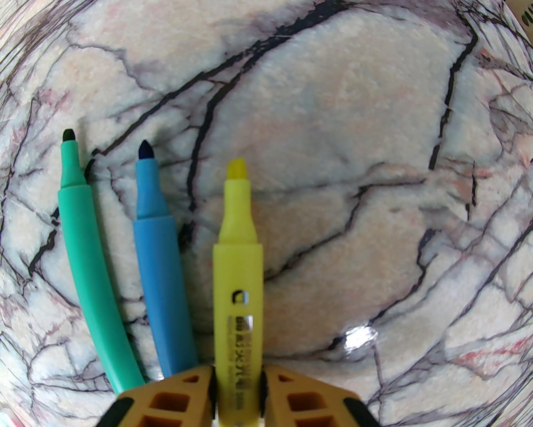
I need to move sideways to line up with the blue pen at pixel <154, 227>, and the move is 2.9 centimetres left.
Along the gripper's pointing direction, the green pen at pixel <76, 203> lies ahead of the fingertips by 2.5 centimetres.
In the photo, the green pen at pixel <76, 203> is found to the left of the gripper.
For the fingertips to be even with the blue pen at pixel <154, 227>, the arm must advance 1.7 centimetres.
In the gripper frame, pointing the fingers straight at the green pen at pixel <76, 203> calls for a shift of 6.3 centimetres left and 4.7 centimetres up.
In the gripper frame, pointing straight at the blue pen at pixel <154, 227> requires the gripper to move up.
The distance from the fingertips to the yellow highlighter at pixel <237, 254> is 4.1 centimetres.
